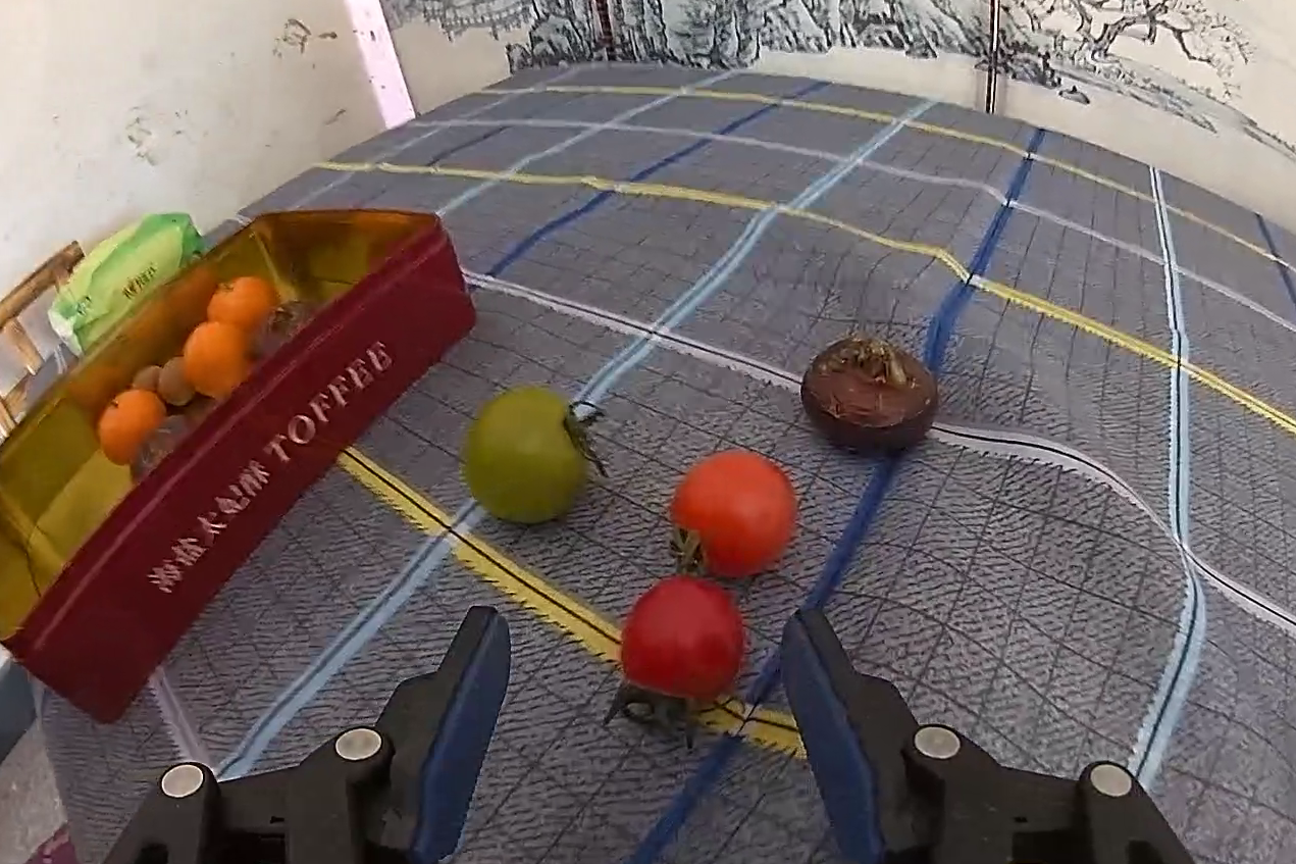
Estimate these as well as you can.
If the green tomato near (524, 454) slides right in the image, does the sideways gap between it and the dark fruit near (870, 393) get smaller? yes
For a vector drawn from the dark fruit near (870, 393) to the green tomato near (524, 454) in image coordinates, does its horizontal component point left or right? left
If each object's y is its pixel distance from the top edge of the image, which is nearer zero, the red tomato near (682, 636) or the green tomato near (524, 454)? the green tomato
